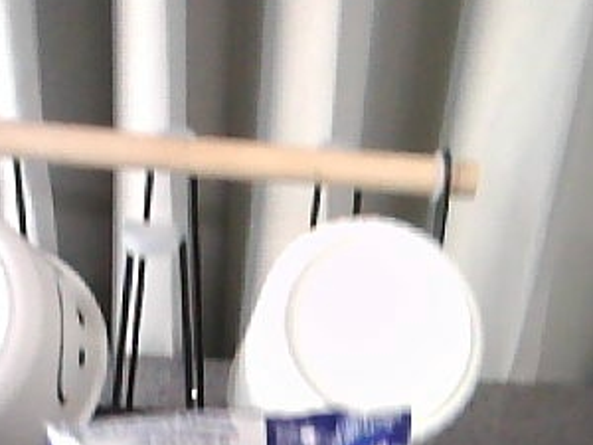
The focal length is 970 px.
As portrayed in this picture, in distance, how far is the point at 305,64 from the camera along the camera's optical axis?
1.554 feet

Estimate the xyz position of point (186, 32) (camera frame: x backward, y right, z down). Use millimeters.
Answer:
(-468, -52, -89)

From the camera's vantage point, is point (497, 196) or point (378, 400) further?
point (497, 196)

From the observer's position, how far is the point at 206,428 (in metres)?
0.162

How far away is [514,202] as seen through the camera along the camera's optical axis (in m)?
0.495

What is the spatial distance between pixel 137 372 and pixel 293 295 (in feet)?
0.760

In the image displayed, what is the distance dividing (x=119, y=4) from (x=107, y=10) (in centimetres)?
2.3

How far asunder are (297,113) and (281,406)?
0.199 metres

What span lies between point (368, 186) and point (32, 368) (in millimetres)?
139

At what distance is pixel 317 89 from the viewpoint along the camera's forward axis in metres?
0.476

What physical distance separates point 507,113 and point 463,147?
0.096ft

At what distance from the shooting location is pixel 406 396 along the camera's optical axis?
0.994ft

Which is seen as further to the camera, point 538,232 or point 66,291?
point 538,232

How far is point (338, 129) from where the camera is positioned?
0.480 m

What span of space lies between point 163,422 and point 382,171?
20.7cm

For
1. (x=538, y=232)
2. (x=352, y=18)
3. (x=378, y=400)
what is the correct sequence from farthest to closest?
(x=538, y=232), (x=352, y=18), (x=378, y=400)

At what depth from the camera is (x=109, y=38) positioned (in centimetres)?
49.4

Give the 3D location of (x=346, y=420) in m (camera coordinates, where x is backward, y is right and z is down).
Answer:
(-0.164, 0.009, 0.034)

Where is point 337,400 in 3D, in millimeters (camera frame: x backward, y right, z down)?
(-302, 13, 56)

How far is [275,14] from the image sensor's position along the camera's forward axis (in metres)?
0.475

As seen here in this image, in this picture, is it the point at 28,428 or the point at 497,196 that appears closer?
the point at 28,428

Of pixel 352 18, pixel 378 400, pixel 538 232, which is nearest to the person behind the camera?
pixel 378 400

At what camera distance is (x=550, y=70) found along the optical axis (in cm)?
47.1
